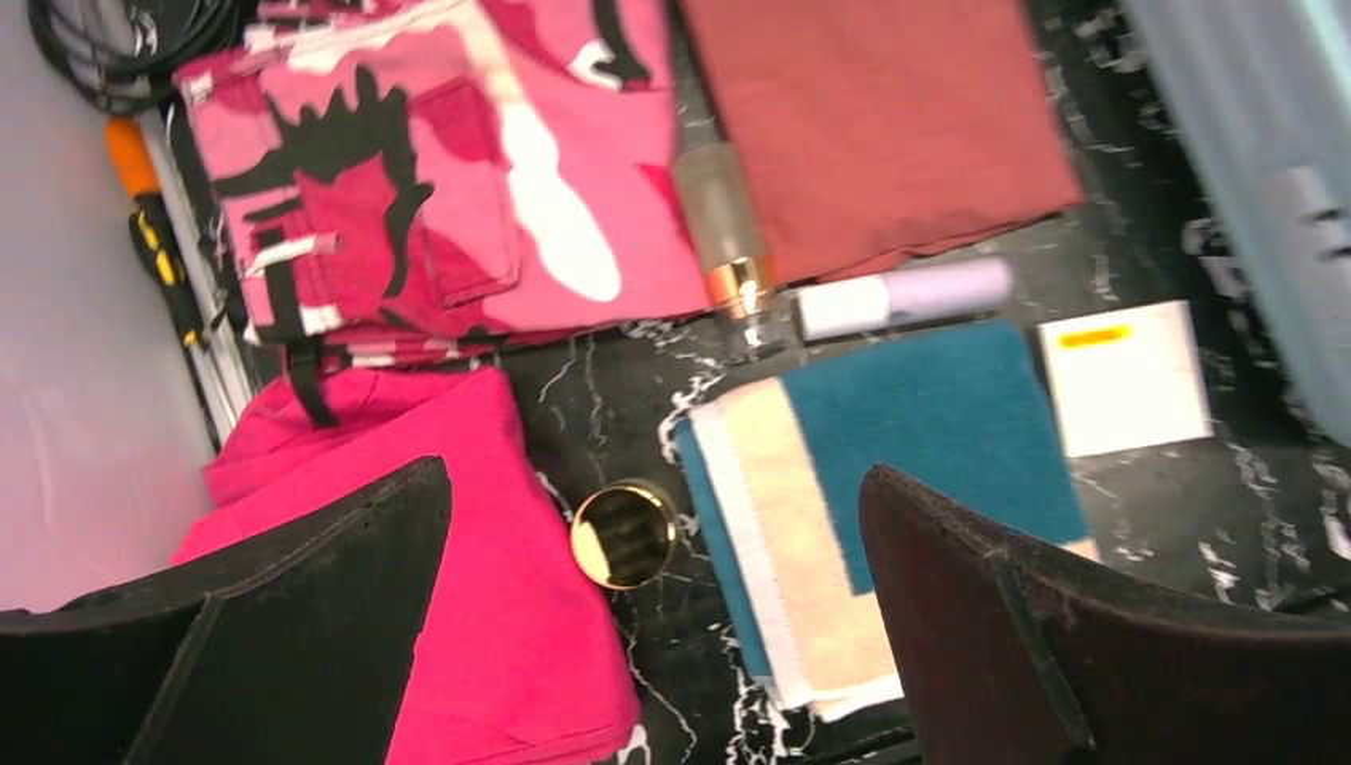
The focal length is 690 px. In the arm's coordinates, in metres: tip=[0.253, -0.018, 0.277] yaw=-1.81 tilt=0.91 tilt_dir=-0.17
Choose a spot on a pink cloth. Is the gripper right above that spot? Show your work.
Pink cloth: at (518, 697)
Where the gripper would land: (694, 435)
Error right in the picture ≈ -0.098 m
Error up in the picture ≈ -0.146 m
Picture right, in the arm's axes = (cos(yaw), sin(yaw)) = (cos(-1.81), sin(-1.81)) = (-0.237, -0.972)
Picture up, in the arm's axes = (-sin(yaw), cos(yaw)) = (0.972, -0.237)
Move = error right × picture right + error up × picture up = -0.098 × (-0.237, -0.972) + (-0.146) × (0.972, -0.237) = (-0.119, 0.130) m
Goal = tip + move = (0.253, -0.018) + (-0.119, 0.130) = (0.134, 0.112) m
Distance to move = √((-0.119)² + 0.130²) = 0.176 m
Lined up (within 0.02 m)? 0.176 ≥ 0.02, so no
